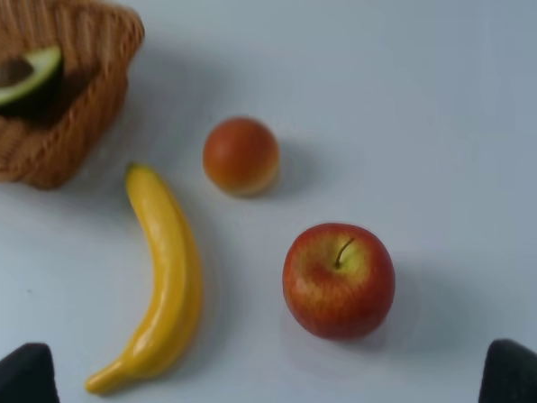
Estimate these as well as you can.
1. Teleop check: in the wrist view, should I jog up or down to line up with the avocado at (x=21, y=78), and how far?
0.6 centimeters up
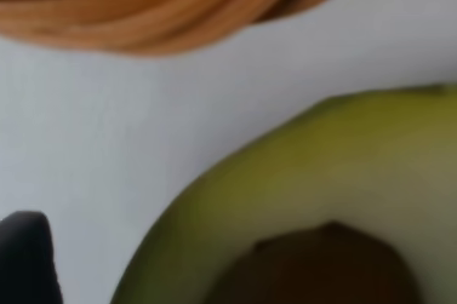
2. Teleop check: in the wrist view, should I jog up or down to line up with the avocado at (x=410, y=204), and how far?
0.8 centimeters up
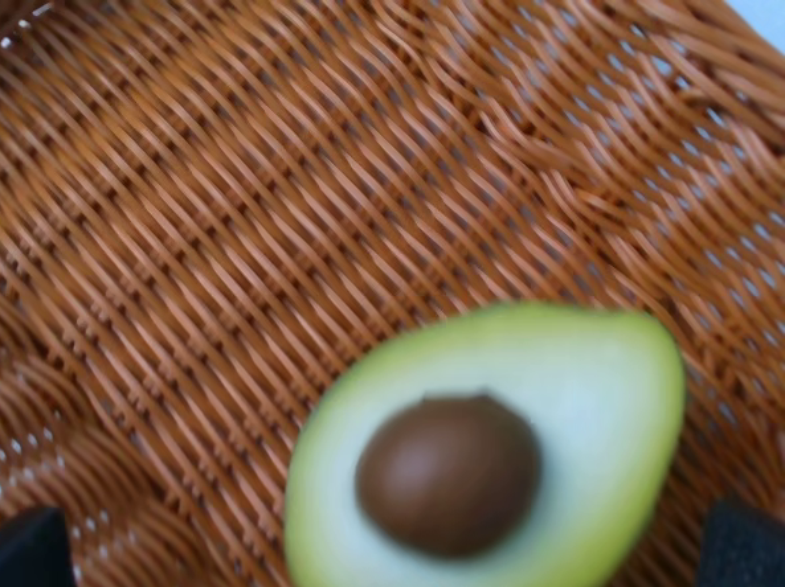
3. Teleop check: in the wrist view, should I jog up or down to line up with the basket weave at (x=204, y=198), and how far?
2.3 centimeters up
